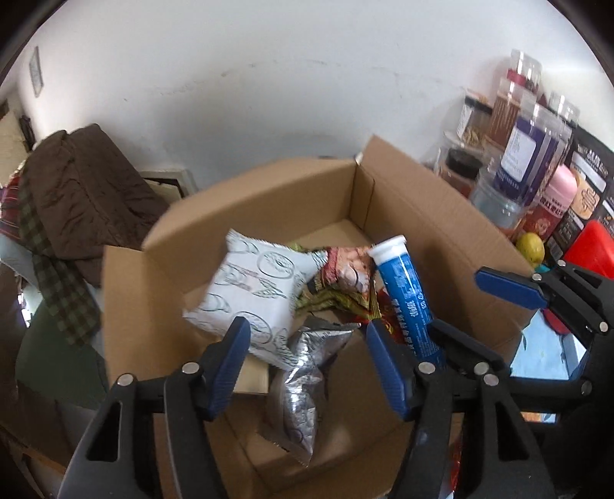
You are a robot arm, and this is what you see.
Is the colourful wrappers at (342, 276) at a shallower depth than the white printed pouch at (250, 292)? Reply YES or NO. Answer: NO.
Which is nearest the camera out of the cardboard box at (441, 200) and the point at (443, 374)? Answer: The point at (443, 374) is closest.
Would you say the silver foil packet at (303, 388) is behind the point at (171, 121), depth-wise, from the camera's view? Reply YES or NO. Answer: NO.
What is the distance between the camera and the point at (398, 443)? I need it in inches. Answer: The depth is 5.7 inches.
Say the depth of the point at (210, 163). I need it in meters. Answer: 0.585 meters from the camera.
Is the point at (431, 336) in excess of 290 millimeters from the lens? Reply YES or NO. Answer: NO.
